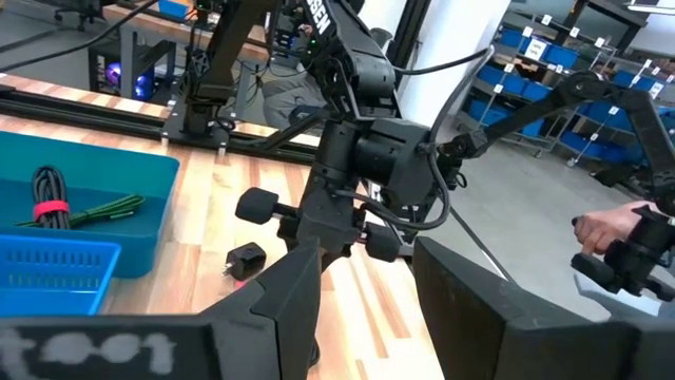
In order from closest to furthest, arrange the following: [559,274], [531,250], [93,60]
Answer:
[93,60] < [559,274] < [531,250]

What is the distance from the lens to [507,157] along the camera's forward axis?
5.155 metres

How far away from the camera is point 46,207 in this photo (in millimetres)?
379

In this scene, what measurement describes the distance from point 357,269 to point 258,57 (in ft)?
5.491

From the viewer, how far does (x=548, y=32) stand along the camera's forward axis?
4.738m

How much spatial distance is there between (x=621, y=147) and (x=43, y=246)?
6457 mm

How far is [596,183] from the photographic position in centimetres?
534.5

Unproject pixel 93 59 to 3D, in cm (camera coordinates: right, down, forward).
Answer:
(-159.3, -86.3, 218.4)

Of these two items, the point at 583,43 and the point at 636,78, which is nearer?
the point at 636,78

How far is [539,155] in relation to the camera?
561.1 centimetres

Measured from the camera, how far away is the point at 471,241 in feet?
8.622

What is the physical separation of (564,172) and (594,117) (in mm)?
875

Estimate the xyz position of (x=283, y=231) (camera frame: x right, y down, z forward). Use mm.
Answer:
(-63, 43, 382)

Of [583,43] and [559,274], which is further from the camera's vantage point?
[583,43]

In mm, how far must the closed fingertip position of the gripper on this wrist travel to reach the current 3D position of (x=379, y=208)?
246

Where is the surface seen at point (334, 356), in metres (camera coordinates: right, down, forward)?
(-0.006, 0.180, 0.376)

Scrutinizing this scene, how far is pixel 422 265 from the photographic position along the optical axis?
97 mm

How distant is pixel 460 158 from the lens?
853mm

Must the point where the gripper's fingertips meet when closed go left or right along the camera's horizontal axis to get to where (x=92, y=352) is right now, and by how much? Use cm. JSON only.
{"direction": "left", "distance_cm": 3.6}

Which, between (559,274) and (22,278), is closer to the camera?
(22,278)

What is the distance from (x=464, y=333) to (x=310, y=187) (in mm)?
294

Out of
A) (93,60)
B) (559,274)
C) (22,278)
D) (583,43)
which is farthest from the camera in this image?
(583,43)

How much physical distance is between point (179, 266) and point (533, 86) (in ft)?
18.450

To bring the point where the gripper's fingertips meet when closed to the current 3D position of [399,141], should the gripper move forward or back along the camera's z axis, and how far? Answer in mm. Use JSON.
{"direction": "forward", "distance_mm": 203}

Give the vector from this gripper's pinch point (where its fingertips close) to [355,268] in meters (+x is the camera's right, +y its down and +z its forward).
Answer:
(0.014, 0.095, 0.408)

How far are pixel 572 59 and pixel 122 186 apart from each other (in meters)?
5.799

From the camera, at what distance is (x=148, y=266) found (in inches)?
15.16
